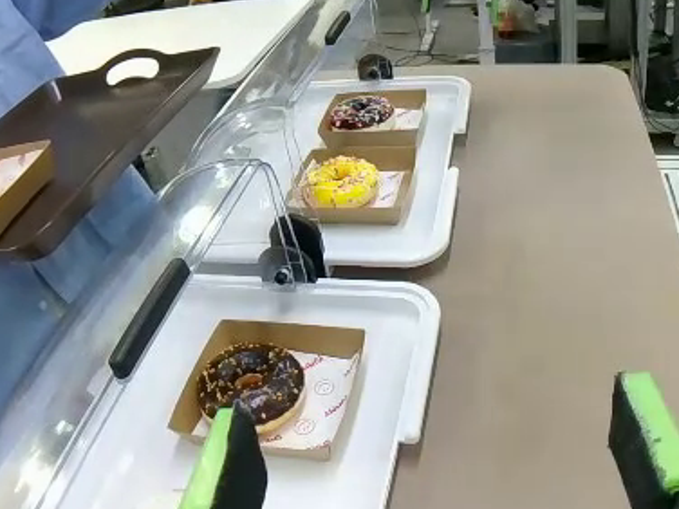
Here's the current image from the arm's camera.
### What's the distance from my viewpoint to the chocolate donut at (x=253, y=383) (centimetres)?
54.9 cm

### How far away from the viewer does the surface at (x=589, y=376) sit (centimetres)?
53.3 cm

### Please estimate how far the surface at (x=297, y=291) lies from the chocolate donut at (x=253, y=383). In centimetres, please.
12.5 cm

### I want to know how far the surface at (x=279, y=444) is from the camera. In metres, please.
0.508 m

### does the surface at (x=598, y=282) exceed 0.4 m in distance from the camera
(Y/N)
Y

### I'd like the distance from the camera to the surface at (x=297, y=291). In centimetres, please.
64.5 cm

